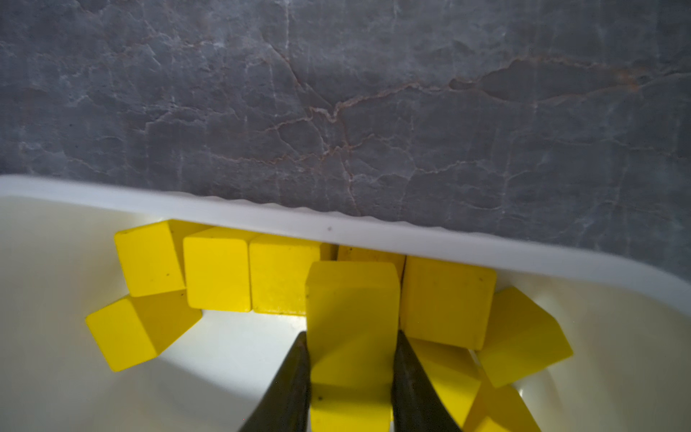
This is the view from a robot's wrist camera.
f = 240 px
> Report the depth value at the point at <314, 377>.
approximately 8 centimeters
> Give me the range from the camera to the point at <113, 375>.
approximately 14 centimeters
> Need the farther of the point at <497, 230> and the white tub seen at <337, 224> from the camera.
the point at <497, 230>
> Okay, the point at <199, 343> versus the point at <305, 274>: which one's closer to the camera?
the point at <305, 274>
